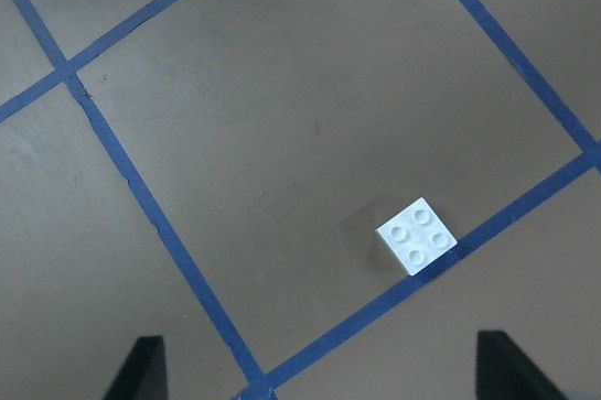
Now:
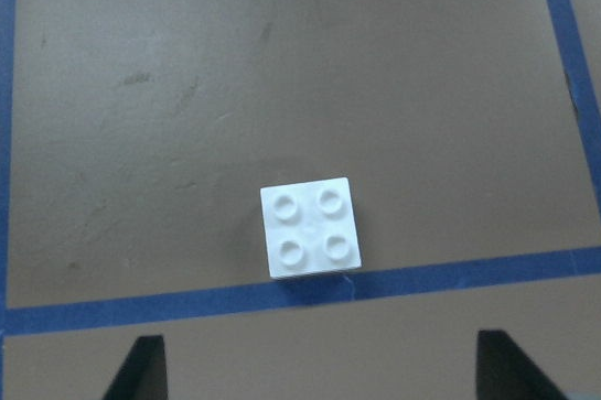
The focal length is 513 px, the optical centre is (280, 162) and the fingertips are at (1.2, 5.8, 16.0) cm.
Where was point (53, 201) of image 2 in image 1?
[252, 299]
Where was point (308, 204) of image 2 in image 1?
[409, 224]
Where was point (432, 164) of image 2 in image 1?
[460, 156]
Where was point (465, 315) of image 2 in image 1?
[526, 237]
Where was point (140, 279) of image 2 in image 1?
[331, 315]
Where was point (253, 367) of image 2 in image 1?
[424, 330]
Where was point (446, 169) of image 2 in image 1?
[468, 155]
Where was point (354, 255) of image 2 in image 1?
[450, 238]
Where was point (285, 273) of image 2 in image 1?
[418, 269]
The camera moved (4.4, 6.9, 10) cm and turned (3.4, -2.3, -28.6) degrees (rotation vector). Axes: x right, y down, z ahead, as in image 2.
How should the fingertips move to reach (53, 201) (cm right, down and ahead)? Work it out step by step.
Same point in image 1: (252, 299)
Lens distortion: small
Without the rotation = (252, 299) rotated by (-3.4, 2.3, 28.6) degrees = (201, 305)
Parallax in x = 201 - 53 = 148 px
Pixels from centre = 201 - 280 = -79 px
Depth = (focal length * move right - pixels from centre * move ahead) / parallax = (513 * 4.4 - (-79) * 10) / 148 = (2257.2 - (-790)) / 148 = 3047.2 / 148 = 20.6 cm
Right of the camera = (x - centre x) * depth / focal length = (53 - 280) * 20.6 / 513 = -9.1 cm
Down from the camera = (y - centre y) * depth / focal length = (201 - 162) * 20.6 / 513 = 1.6 cm
From the fingertips = (right, down, depth) - fingertips = (-9.1, 1.6, 20.6) - (1.2, 5.8, 16.0) = (-10.3, -4.2, 4.6) cm
Between the fingers? no
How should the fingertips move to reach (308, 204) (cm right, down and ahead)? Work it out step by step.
Same point in image 1: (409, 224)
Lens distortion: small
Without the rotation = (409, 224) rotated by (-3.4, 2.3, 28.6) degrees = (378, 315)
Parallax in y = 315 - 204 = 111 px
Pixels from centre = 315 - 162 = 153 px
Depth = (focal length * move down - pixels from centre * move ahead) / parallax = (513 * 6.9 - 153 * 10) / 111 = (3539.7 - 1530) / 111 = 2009.7 / 111 = 18.1 cm
Right of the camera = (x - centre x) * depth / focal length = (308 - 280) * 18.1 / 513 = 1.0 cm
Down from the camera = (y - centre y) * depth / focal length = (204 - 162) * 18.1 / 513 = 1.5 cm
From the fingertips = (right, down, depth) - fingertips = (1.0, 1.5, 18.1) - (1.2, 5.8, 16.0) = (-0.2, -4.3, 2.1) cm
Between the fingers? no
